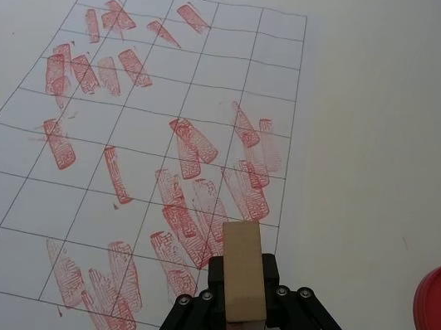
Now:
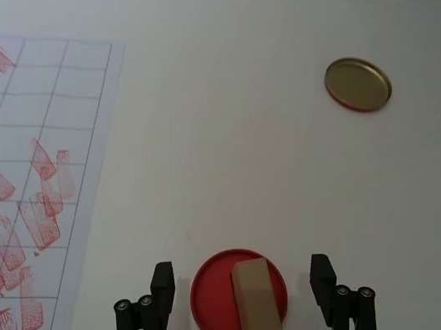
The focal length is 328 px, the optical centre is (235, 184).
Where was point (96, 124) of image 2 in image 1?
[299, 96]
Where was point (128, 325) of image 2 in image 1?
on the gripper
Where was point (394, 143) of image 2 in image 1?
out of view
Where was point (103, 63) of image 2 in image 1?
[300, 34]
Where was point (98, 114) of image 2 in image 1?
[300, 86]
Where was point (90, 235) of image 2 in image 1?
[300, 216]
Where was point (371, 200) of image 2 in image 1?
out of view
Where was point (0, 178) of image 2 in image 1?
[202, 139]
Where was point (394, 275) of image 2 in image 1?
out of view
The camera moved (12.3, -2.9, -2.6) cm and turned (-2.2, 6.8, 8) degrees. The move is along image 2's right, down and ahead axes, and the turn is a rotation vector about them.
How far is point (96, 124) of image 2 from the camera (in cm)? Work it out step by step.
Same point in image 1: (299, 96)
Lens distortion: small
Corrected for the turn = (299, 96) rotated by (2.2, -6.8, -8) degrees = (246, 78)
Parallax in x = 246 - 96 = 150 px
Pixels from centre = 246 - 235 = 11 px
Depth = (focal length * move right - pixels from centre * move ahead) / parallax = (328 * 12.3 - 11 * (-2.6)) / 150 = (4034.4 - (-28.6)) / 150 = 4063 / 150 = 27.1 cm
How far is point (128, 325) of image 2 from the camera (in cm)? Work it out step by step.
Same point in image 1: it moves with the camera, so can't triangulate
Depth by eye ≈ 14.4 cm
